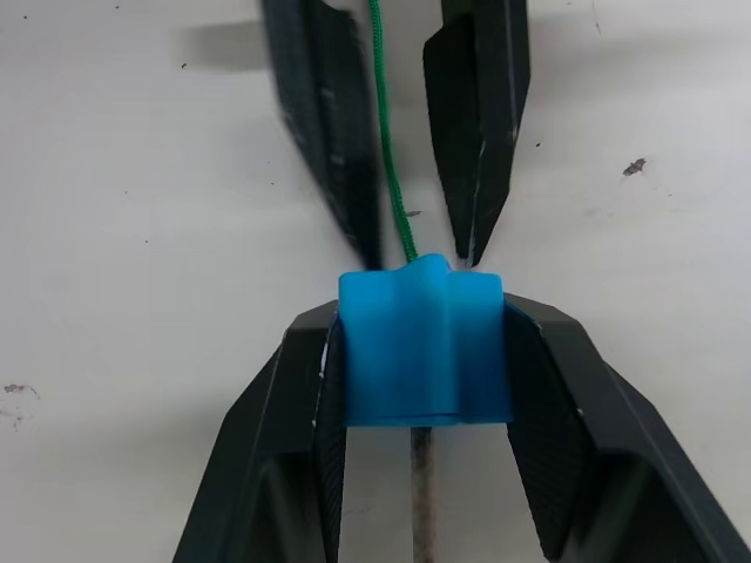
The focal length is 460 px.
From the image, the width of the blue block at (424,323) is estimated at 29 mm.
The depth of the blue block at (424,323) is 80 mm.
